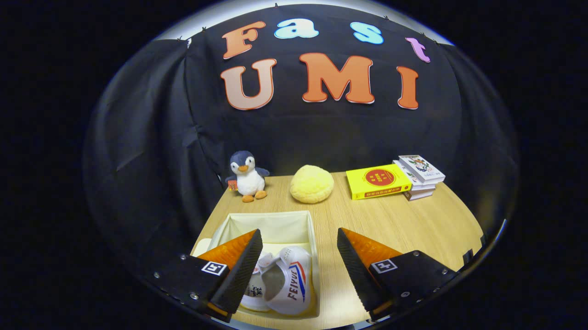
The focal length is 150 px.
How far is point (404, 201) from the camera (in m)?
0.513
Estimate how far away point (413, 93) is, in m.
0.540
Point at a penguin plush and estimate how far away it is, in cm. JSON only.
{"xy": [250, 174], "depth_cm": 58.1}
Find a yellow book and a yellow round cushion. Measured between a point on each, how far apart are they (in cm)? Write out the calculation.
Yellow book: pixel (376, 181), depth ≈ 57.9 cm
Yellow round cushion: pixel (313, 182), depth ≈ 53.1 cm
Difference in the image plane ≈ 27.9 cm
Depth difference = 57.9 − 53.1 = 4.8 cm
Total distance = √(difference in the image plane² + depth difference²) = √(27.9² + 4.8²) = 28.3 cm
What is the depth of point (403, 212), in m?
0.461
